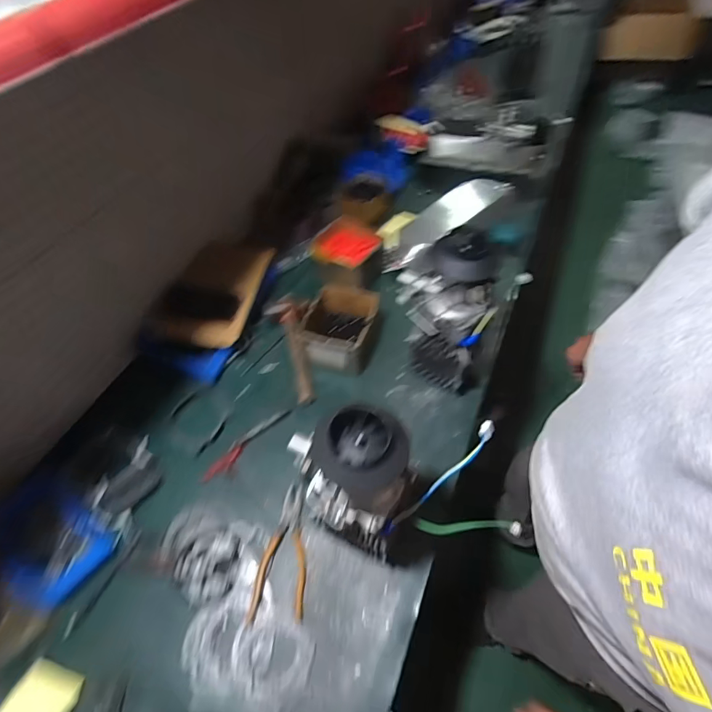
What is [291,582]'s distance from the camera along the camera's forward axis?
0.635m

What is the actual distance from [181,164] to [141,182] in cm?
14.5

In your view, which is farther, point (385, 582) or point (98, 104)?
point (98, 104)

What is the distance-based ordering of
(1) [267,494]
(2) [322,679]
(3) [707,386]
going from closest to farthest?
(3) [707,386] < (2) [322,679] < (1) [267,494]

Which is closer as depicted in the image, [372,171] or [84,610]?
[84,610]

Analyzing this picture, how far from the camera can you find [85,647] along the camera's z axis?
24.23 inches

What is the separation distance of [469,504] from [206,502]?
76.7cm

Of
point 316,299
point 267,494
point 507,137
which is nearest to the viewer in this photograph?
point 267,494

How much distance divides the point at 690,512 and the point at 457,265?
1.448 feet

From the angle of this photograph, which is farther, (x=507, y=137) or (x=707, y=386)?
(x=507, y=137)

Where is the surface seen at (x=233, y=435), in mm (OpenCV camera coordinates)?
(-243, 157, 798)

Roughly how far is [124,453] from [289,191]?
79.8 centimetres

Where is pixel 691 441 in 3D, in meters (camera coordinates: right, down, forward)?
(0.162, 0.041, 0.194)

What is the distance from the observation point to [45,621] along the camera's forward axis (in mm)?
605

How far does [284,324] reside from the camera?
93.0 cm

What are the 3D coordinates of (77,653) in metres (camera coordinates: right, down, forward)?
(-0.420, 0.448, 0.606)

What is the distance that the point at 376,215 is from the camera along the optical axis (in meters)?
1.231

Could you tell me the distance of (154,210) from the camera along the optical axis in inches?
47.91

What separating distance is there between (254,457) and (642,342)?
66.4cm

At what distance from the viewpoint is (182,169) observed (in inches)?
44.07

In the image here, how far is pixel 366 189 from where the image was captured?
3.843 ft

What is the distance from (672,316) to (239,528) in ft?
2.193

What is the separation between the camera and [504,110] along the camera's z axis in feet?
3.794
